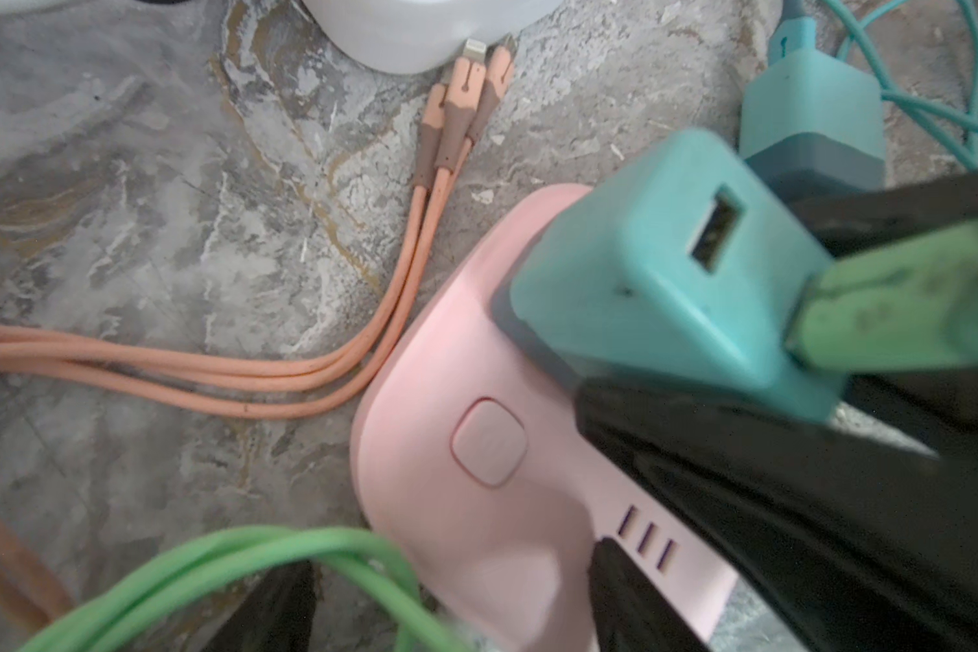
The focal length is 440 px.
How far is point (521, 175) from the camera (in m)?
0.14
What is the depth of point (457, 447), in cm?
9.1
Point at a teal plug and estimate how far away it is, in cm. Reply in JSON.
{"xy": [668, 280], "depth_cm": 5.4}
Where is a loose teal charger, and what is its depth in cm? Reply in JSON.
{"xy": [809, 112], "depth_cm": 14.6}
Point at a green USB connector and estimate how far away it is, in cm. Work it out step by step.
Location: (918, 301)
Edge pixels: (931, 232), (940, 369)
Size in pixels = √((940 - 931)² + (369 - 232)²) = 137 px
Physical size ≈ 1.4 cm
Depth = focal length × physical size / size in pixels = 440 × 1.4 / 137 = 4.5 cm
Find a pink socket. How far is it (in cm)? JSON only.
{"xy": [425, 389], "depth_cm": 9.2}
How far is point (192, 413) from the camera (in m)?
0.11
